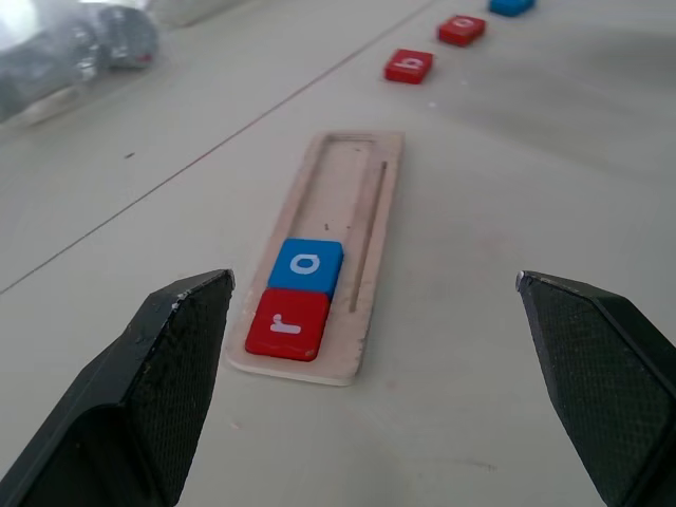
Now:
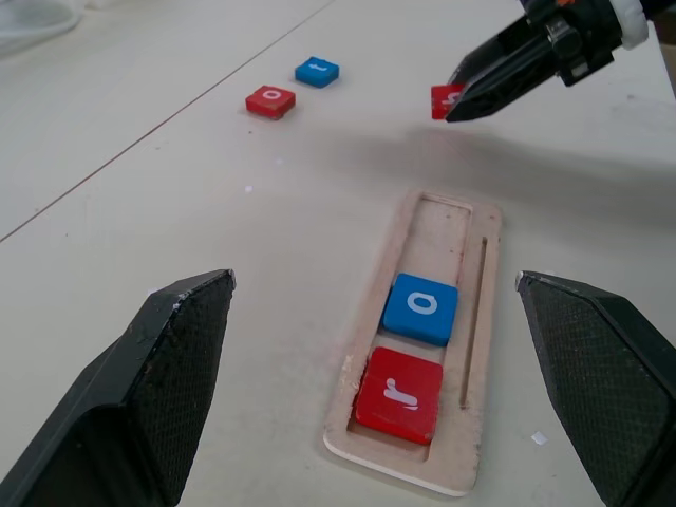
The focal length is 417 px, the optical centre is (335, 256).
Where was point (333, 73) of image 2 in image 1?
out of view
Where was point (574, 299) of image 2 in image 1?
on the gripper
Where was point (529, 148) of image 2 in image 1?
out of view
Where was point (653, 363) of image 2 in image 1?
on the gripper
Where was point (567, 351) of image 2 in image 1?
on the gripper
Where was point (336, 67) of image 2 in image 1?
out of view
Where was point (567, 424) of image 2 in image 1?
on the gripper
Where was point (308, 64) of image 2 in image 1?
out of view
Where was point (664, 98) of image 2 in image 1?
out of view
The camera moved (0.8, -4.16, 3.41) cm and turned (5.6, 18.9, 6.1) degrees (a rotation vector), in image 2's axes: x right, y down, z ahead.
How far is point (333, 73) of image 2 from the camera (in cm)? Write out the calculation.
In image 1: out of view, so can't triangulate
Estimated depth ≈ 35.3 cm
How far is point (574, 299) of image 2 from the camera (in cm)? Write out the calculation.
In image 1: it moves with the camera, so can't triangulate
Estimated depth ≈ 7.8 cm
